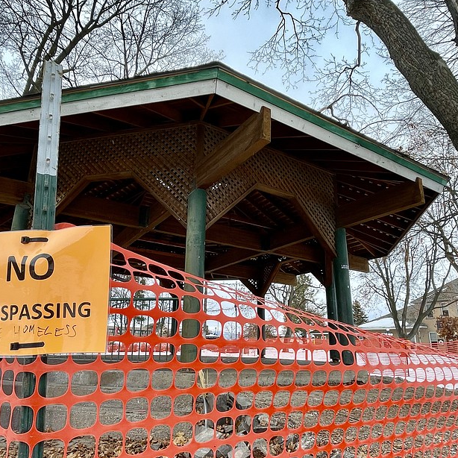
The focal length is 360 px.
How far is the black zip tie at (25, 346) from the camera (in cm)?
109.3
